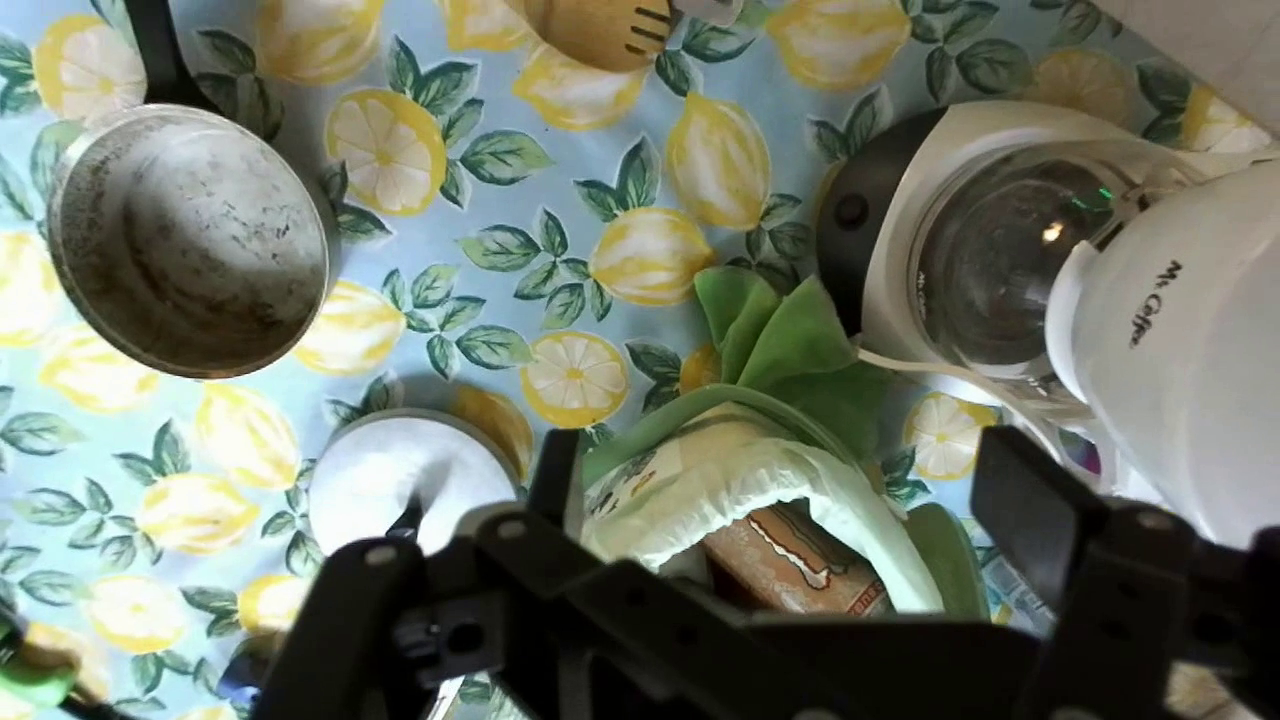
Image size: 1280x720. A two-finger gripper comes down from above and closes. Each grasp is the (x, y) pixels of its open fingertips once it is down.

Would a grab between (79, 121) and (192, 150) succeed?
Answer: No

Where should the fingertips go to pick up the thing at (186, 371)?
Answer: [[91, 117], [148, 172]]

